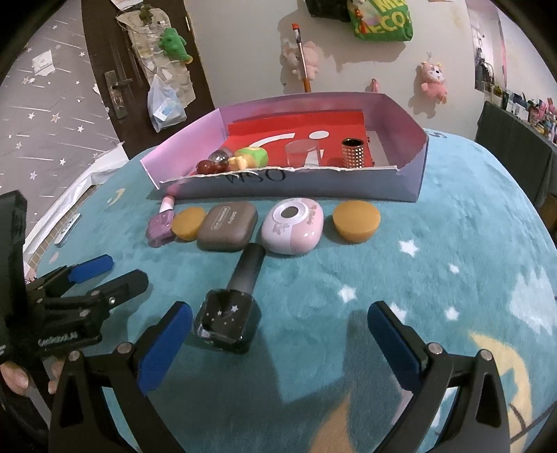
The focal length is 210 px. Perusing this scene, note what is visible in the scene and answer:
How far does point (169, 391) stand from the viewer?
10.0 cm

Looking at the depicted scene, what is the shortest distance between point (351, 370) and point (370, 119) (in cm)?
36.4

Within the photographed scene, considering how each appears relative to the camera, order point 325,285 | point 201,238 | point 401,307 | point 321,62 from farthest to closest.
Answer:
point 321,62, point 201,238, point 325,285, point 401,307

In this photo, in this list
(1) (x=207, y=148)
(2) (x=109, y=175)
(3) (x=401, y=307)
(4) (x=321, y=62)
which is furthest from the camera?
(4) (x=321, y=62)

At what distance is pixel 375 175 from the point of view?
158mm

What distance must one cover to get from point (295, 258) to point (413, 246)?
3.65 inches

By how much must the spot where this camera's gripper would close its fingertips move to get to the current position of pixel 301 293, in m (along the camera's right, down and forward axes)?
(0.014, -0.002, 0.007)

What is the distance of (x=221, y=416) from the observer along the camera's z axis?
88mm

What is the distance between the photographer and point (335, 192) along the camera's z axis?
7.44 inches

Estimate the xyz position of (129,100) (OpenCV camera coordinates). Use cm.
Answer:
(-68.9, -65.1, 63.4)

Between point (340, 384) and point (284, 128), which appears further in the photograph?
point (284, 128)

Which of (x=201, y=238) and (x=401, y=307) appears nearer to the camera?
(x=401, y=307)

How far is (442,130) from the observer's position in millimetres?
902

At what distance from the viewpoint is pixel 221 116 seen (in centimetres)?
36.0

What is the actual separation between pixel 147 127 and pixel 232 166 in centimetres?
94.6

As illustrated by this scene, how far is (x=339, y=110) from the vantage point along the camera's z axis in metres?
0.303

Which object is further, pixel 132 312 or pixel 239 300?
pixel 132 312

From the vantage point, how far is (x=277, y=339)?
118 mm

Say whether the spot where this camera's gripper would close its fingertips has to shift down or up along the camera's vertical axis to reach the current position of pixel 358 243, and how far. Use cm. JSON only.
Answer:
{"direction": "up", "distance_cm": 3.6}

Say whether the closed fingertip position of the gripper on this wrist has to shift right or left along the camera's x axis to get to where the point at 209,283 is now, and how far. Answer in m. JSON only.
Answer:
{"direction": "left", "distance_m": 0.055}

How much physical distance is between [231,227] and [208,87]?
4.877 feet

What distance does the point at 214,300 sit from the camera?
122 millimetres

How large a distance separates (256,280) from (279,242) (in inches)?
1.24

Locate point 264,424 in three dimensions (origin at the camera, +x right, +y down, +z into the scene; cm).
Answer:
(-0.8, 9.8, 8.3)

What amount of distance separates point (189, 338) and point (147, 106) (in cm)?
112.9

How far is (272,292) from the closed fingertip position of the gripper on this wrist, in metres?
0.013

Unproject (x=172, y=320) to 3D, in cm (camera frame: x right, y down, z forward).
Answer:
(-4.9, 3.6, 8.5)
